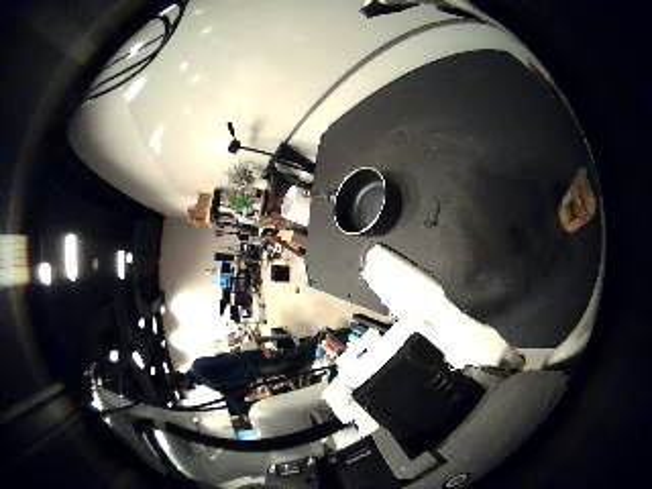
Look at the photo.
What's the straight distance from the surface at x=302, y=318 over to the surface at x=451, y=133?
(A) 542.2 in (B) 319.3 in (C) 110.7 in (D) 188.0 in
C

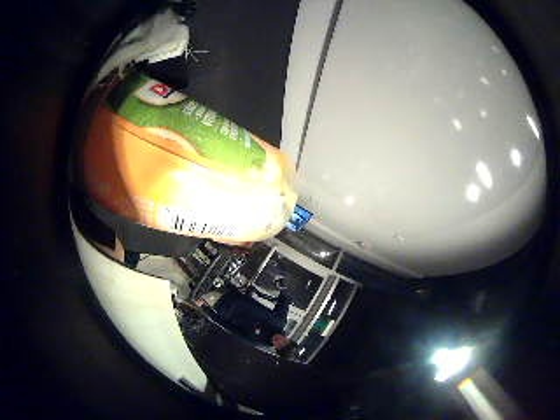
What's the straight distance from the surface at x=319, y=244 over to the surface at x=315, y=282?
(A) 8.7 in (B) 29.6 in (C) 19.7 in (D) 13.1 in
B

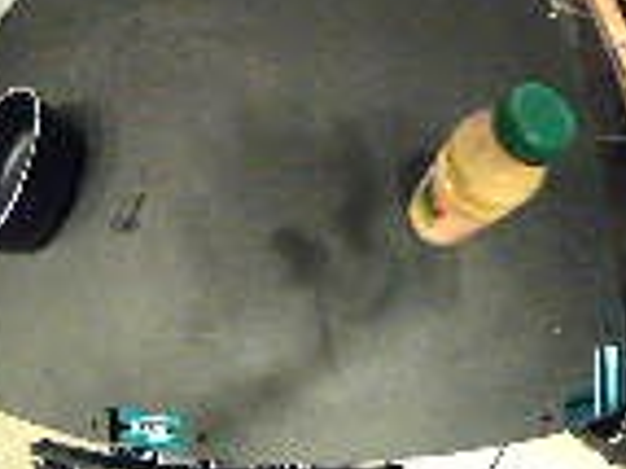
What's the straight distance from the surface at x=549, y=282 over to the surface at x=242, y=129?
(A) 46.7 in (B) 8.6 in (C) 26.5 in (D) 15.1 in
D

